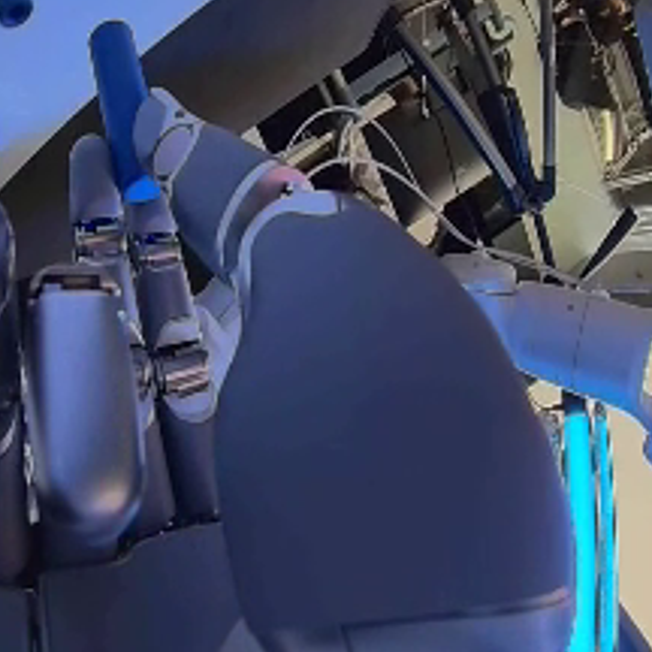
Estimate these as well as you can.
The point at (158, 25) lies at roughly 0.20 m from the camera.
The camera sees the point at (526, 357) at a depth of 0.45 m.
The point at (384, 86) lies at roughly 1.29 m from the camera.
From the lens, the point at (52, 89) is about 0.17 m away.
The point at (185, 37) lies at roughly 0.24 m from the camera.
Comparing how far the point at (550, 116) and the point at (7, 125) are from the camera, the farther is the point at (550, 116).
